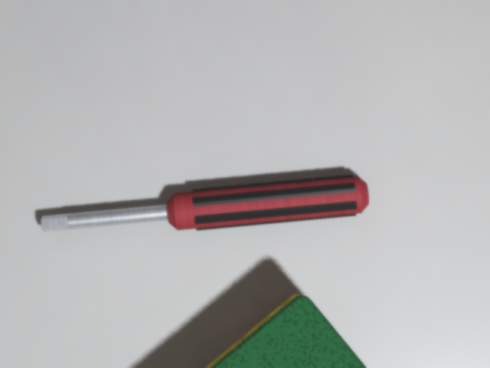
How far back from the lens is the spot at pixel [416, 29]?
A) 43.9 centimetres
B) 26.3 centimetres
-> A
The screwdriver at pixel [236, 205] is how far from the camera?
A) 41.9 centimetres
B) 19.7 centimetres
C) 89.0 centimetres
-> A
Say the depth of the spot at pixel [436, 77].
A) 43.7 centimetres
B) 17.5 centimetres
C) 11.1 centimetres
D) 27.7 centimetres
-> A
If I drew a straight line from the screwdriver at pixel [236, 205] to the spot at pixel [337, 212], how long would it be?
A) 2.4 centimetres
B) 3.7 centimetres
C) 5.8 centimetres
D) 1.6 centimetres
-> B
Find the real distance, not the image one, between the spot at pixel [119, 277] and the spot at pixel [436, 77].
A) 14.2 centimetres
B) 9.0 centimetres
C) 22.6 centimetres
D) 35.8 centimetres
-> A
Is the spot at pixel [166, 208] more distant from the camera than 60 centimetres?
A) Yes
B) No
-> B
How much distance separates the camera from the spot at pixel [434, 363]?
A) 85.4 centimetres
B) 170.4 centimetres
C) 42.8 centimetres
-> C
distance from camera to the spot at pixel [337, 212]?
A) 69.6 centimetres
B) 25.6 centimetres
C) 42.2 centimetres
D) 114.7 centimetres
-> C
